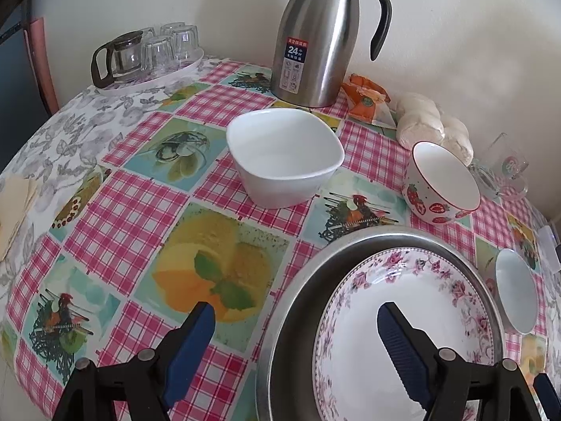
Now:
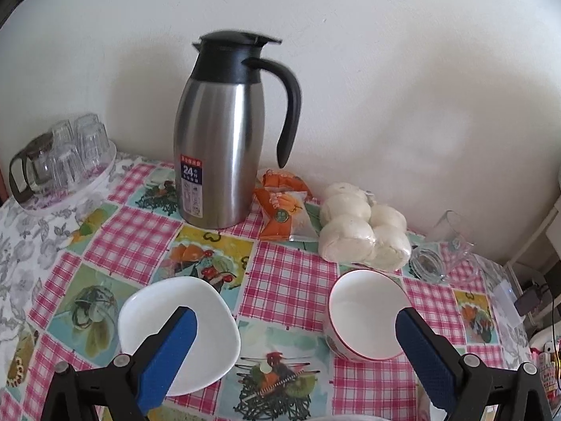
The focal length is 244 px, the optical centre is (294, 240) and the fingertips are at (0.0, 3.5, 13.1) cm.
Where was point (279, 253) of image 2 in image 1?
[363, 131]
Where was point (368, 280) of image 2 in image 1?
[442, 153]
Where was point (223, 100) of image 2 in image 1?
[329, 2]
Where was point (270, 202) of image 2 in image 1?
[357, 91]
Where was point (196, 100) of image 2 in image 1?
out of view
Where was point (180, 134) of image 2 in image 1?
[289, 23]
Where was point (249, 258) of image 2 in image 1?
[337, 128]
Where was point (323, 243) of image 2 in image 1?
[402, 127]
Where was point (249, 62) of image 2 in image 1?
out of view
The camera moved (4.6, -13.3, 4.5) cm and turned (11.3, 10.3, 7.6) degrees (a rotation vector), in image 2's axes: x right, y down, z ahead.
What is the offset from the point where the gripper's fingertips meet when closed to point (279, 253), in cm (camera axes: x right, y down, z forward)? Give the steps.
Same point in image 1: (363, 131)
Lens distortion: too large to triangulate
Depth by eye ≈ 36.0 cm
Right of the camera = (x - centre x) × depth / focal length = (279 - 294) × 36.0 / 244 = -2.2 cm
Down from the camera = (y - centre y) × depth / focal length = (253 - 240) × 36.0 / 244 = 1.9 cm
From the fingertips = (right, down, depth) - fingertips = (-2.2, 1.9, 36.0) - (0.0, 3.5, 13.1) = (-2.2, -1.6, 22.9) cm
Would closing now pinch that exact spot? no
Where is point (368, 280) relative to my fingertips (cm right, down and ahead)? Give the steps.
Same point in image 1: (442, 153)
Lens distortion: too large to triangulate
Depth by eye ≈ 29.4 cm
Right of the camera ≈ 9.3 cm
Down from the camera ≈ 5.0 cm
From the fingertips = (right, down, depth) - fingertips = (9.3, 5.0, 29.4) - (0.0, 3.5, 13.1) = (9.3, 1.5, 16.3) cm
Would closing now pinch that exact spot? no
